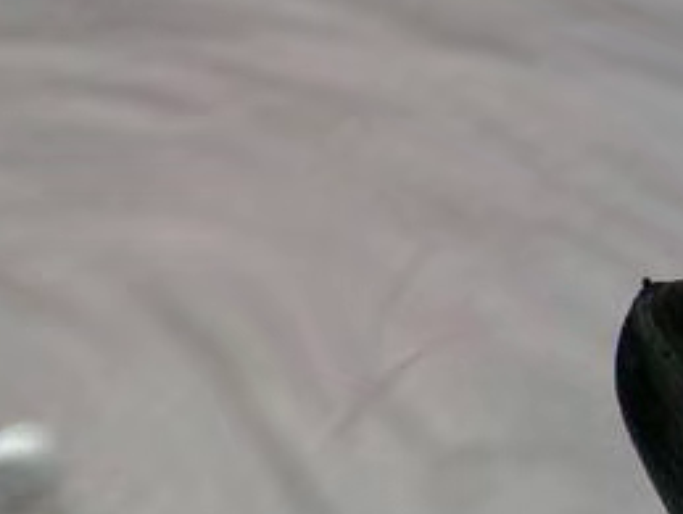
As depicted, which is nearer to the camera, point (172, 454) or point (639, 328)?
point (639, 328)

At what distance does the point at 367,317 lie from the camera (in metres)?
0.476

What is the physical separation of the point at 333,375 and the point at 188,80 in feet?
0.801

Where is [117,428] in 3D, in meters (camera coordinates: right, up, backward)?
(-0.088, -0.068, -0.413)

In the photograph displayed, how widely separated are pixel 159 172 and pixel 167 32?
151mm

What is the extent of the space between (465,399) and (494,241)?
0.358 ft

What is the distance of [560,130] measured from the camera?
60.7 centimetres

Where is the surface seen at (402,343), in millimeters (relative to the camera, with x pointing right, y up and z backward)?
(25, -37, -467)

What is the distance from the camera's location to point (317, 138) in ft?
1.901

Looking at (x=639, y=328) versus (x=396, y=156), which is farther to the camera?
(x=396, y=156)

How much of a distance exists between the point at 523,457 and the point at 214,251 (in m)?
0.170

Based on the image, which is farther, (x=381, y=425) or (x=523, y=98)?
(x=523, y=98)

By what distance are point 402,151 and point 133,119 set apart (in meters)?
0.148

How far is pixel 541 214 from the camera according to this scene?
547mm

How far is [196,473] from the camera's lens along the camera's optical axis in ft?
1.314

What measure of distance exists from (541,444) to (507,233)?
0.133 metres

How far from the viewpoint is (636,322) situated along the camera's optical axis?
0.101m

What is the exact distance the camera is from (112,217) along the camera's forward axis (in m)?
0.514

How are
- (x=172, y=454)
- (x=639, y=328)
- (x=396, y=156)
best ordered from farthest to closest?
(x=396, y=156)
(x=172, y=454)
(x=639, y=328)

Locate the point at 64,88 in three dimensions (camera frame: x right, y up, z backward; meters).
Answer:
(-0.160, 0.098, -0.603)

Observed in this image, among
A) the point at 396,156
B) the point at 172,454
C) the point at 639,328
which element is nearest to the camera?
the point at 639,328

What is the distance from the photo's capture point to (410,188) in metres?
0.554

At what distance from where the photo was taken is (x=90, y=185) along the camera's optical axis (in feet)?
1.752
